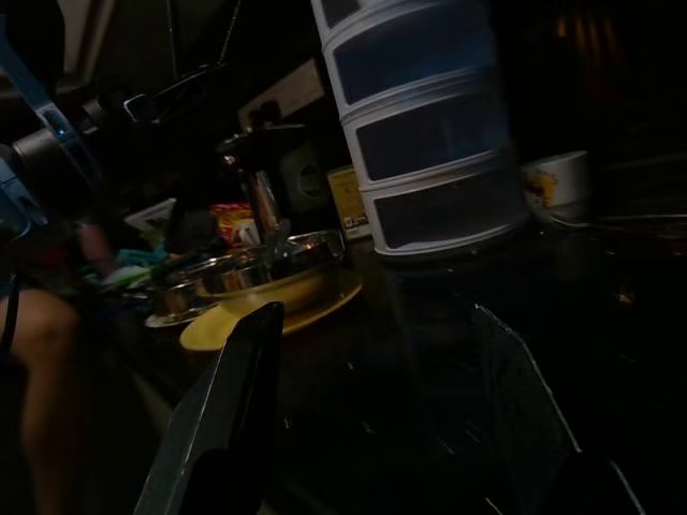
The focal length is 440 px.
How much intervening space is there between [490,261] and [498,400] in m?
0.42

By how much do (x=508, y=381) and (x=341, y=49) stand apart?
555mm

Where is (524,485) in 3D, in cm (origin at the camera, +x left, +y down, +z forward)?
(-3.3, 4.3, 7.9)

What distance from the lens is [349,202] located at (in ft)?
2.81

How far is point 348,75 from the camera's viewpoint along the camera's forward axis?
577 mm

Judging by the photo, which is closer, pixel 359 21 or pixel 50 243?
pixel 50 243

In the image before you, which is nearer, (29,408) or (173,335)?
(173,335)

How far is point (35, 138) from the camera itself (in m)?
0.23

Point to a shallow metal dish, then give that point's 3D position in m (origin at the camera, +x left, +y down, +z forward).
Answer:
(274, 269), at (0.067, 0.021, 0.429)

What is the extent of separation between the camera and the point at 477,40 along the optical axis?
581 millimetres

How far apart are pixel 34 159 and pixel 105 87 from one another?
0.178ft

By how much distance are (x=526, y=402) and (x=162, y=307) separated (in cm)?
62.9

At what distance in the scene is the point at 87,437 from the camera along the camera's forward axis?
2.886ft

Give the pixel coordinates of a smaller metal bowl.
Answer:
(173, 299)

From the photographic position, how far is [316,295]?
0.46 meters

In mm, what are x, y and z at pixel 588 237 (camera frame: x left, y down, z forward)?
(-268, -11, 475)

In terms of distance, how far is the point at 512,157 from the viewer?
574 mm

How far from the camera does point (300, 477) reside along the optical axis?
226mm

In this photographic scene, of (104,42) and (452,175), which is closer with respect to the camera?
(452,175)

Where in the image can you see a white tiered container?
(424, 129)
